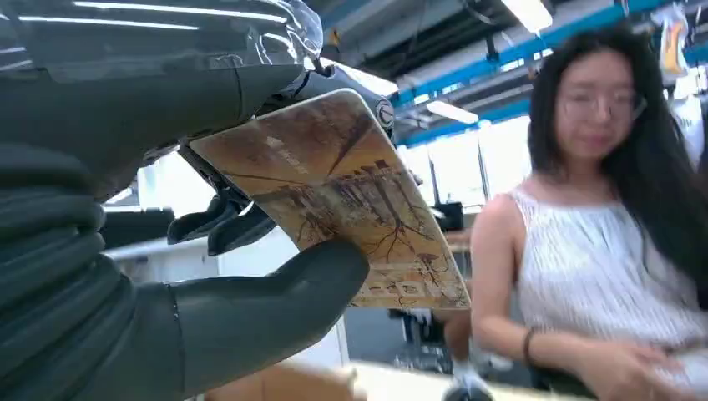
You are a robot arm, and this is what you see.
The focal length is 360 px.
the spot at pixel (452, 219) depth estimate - 269 cm
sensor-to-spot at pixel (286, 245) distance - 56 cm
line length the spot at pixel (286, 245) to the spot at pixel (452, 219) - 228 cm
